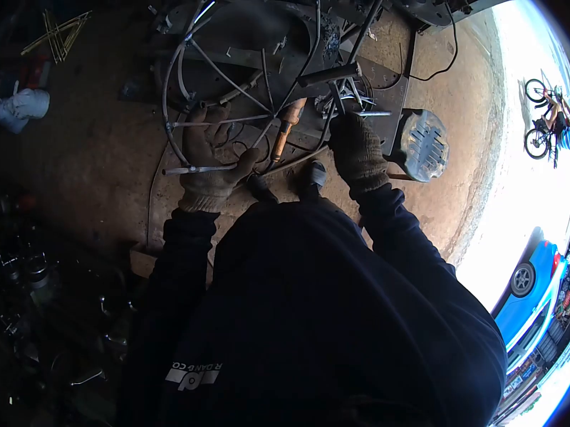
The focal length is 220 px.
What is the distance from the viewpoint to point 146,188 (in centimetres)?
121.6

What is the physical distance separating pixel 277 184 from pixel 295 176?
0.116 metres

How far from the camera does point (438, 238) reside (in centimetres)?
162.8

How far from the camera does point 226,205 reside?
4.185 ft

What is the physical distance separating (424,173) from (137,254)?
5.633 ft

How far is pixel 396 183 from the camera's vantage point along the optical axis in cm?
132.2

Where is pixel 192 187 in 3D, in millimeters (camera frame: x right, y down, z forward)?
(-128, -37, 285)

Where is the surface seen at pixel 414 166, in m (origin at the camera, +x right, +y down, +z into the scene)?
(0.562, -0.206, 0.814)

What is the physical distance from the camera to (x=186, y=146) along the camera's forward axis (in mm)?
253

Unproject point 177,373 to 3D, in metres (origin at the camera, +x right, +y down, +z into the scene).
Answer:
(-0.097, 0.147, 0.144)

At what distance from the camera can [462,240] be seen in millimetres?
1761

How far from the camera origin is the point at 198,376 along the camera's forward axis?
144 mm

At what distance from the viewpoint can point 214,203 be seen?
31.0 cm

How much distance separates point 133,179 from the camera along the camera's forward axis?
1201mm
